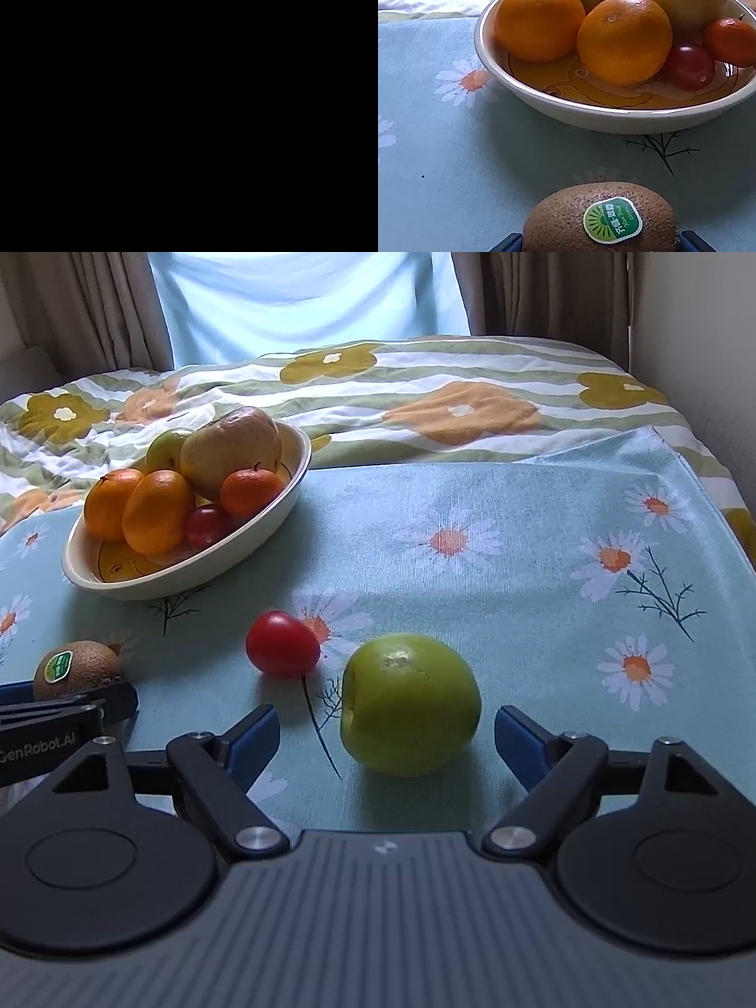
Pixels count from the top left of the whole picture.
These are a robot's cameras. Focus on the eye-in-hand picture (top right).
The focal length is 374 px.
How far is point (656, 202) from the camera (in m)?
0.140
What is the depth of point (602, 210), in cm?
13.3
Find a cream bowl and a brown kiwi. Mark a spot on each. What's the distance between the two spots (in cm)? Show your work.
Cream bowl: pixel (658, 116), depth ≈ 17.4 cm
Brown kiwi: pixel (600, 239), depth ≈ 12.7 cm
Difference across the image ≈ 5.5 cm
Depth difference = 17.4 − 12.7 = 4.7 cm
Total distance = √(difference across the image² + depth difference²) = √(5.5² + 4.7²) = 7.2 cm
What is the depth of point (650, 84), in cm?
23.2
